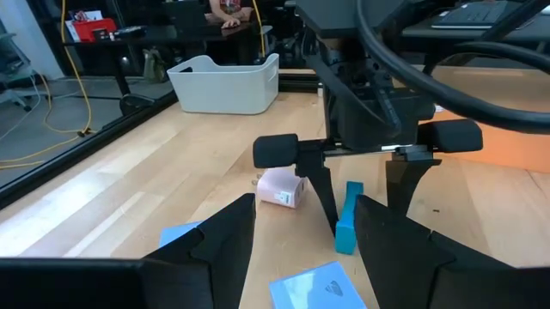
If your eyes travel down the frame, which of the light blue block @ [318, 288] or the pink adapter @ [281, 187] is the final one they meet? the light blue block
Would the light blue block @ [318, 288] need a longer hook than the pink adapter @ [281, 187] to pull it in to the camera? no
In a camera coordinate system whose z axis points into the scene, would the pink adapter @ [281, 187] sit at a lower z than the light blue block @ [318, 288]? no
